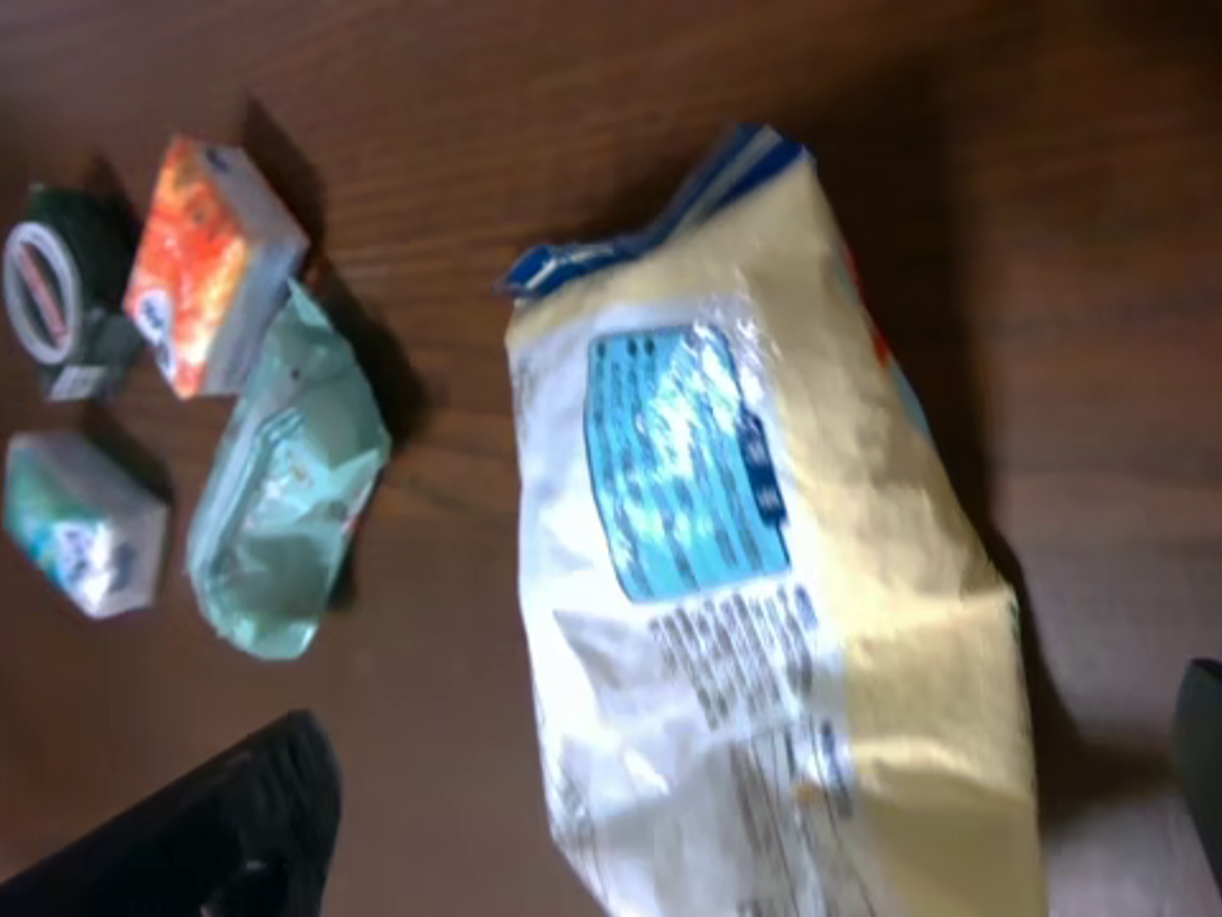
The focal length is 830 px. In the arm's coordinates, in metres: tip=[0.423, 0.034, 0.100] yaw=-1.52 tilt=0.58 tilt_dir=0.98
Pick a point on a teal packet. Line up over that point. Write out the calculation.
Teal packet: at (304, 454)
Where the gripper would land: (899, 611)
Offset right in the image ≈ -0.185 m
Offset up in the image ≈ 0.019 m
Image right, in the arm's axes = (cos(yaw), sin(yaw)) = (cos(-1.52), sin(-1.52)) = (0.051, -0.999)
Image up, in the arm's axes = (-sin(yaw), cos(yaw)) = (0.999, 0.051)
Move = offset right · image right + offset up · image up = -0.185 · (0.051, -0.999) + 0.019 · (0.999, 0.051) = (0.010, 0.186) m
Goal = tip + move = (0.423, 0.034) + (0.010, 0.186) = (0.433, 0.220) m
Length of the move = √(0.010² + 0.186²) = 0.186 m
Already lined up (within 0.02 m)? 0.186 ≥ 0.02, so no
